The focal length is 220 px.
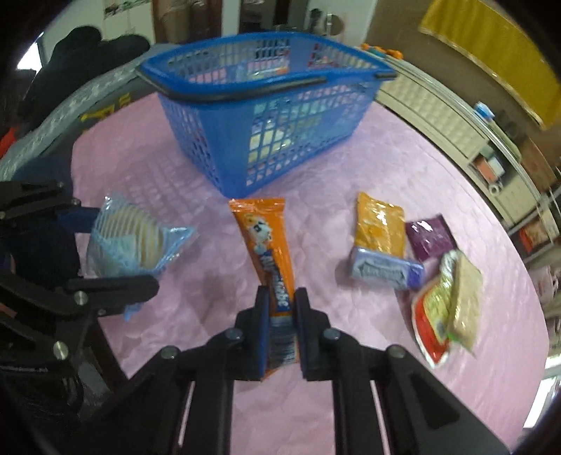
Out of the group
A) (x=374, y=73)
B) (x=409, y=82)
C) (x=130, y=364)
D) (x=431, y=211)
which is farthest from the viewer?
(x=409, y=82)

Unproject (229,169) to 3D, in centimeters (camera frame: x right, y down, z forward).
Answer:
(-4.7, -6.0, 17.9)

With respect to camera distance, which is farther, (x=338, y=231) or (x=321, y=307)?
(x=338, y=231)

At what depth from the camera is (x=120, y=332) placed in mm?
142

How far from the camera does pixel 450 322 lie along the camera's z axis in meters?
0.163

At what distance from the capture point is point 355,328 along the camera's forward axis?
171mm

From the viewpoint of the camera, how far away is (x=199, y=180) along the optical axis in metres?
0.223

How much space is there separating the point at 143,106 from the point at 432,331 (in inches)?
22.31

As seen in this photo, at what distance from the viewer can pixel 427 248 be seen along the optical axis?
0.703 ft

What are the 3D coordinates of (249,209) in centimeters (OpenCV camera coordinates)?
(-1.8, -1.5, 11.7)

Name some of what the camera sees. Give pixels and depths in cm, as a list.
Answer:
- orange stick pack [267,259]: 10.7 cm

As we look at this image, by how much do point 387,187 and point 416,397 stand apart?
0.261 metres

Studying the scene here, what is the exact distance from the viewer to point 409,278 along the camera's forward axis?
0.186 metres

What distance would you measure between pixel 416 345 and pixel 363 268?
0.104 m

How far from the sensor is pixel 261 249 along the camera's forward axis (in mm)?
109

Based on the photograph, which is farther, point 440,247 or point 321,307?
point 440,247

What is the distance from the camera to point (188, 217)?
0.656 ft

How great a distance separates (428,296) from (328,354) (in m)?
0.178
